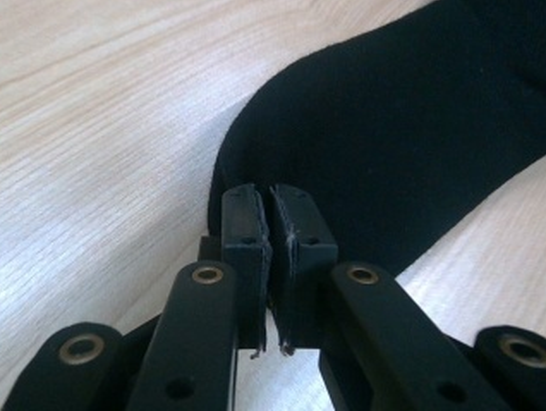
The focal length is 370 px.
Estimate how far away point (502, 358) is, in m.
0.056
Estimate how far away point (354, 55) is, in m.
0.168
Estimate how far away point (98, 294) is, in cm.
12.5
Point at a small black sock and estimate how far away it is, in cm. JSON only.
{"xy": [406, 117], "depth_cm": 16.3}
